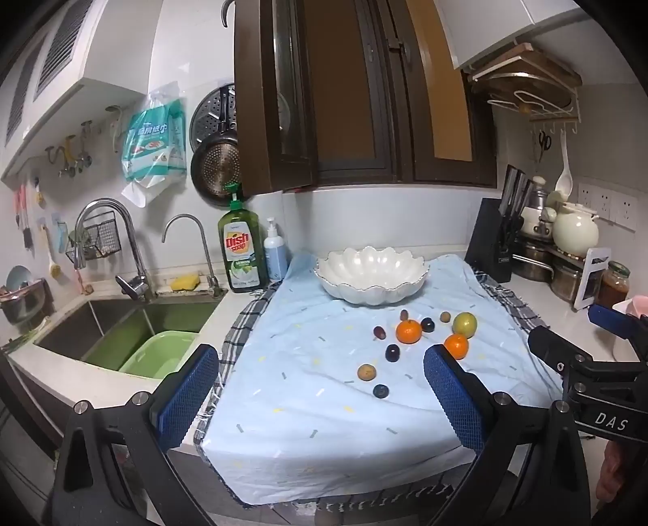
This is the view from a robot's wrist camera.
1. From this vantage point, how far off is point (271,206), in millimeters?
703 millimeters
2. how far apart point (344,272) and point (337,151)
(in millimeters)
431 millimeters
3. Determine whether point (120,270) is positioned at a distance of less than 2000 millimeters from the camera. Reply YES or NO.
YES
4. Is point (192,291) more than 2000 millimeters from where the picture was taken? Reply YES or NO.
NO
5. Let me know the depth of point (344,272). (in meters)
0.699 meters
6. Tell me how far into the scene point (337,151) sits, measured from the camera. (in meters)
0.786 meters
